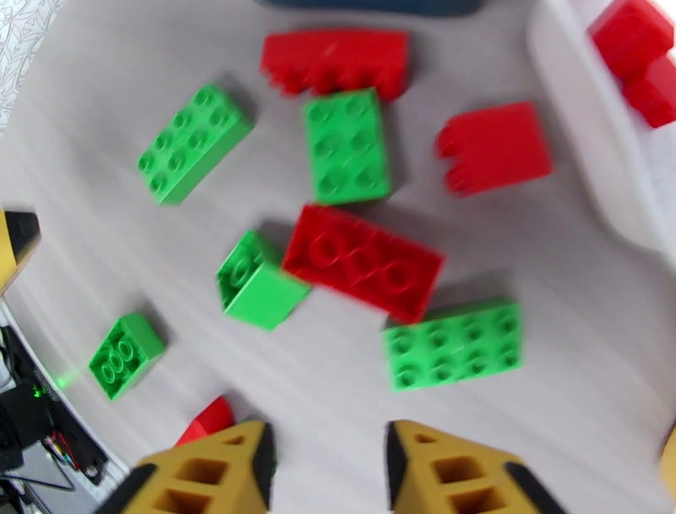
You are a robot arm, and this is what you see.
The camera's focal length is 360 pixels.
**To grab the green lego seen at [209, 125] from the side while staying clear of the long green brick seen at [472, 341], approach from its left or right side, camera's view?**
Left.

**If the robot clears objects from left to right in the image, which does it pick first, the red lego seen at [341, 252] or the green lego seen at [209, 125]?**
The green lego.

